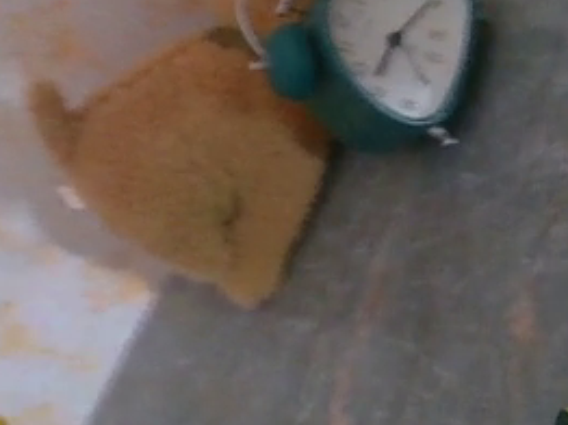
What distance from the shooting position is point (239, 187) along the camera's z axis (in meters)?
0.46

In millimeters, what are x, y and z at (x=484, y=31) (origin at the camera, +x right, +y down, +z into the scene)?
(98, -88, 412)

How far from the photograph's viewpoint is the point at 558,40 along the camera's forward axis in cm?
36.3

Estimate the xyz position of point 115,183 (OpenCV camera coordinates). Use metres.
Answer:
(-0.088, -0.016, 0.447)

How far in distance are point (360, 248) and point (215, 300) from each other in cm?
15.6

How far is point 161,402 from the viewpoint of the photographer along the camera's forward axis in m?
0.58

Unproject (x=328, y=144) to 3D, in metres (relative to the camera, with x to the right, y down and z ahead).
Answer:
(0.025, -0.039, 0.477)

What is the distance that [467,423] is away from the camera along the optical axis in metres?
0.33

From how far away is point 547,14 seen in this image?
0.38 m

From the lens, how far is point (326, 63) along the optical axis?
37.6 centimetres

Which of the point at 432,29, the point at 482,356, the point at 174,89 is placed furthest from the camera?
the point at 174,89

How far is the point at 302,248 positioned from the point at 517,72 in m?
0.17

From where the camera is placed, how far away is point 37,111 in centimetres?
45.1

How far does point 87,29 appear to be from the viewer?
0.57 m

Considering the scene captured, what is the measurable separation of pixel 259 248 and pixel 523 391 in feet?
0.65

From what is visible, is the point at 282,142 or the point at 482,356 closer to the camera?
the point at 482,356

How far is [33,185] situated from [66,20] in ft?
0.39

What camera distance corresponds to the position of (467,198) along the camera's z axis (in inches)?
14.89

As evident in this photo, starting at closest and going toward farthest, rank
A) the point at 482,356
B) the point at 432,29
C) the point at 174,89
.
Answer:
the point at 482,356 < the point at 432,29 < the point at 174,89

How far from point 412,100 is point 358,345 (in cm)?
11.7

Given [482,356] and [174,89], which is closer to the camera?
[482,356]
